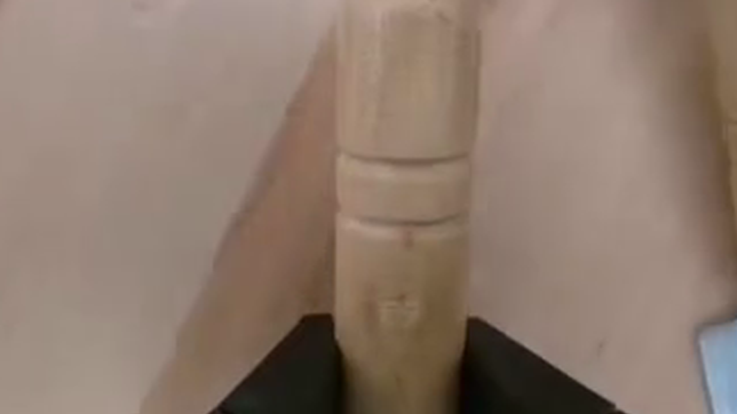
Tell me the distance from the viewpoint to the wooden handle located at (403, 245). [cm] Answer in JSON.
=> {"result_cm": 8.8}
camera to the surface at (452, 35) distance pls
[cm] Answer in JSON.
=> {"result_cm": 8.5}
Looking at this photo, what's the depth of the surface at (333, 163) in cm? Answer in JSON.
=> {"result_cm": 11.2}
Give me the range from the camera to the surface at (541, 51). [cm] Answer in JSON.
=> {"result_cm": 11.5}
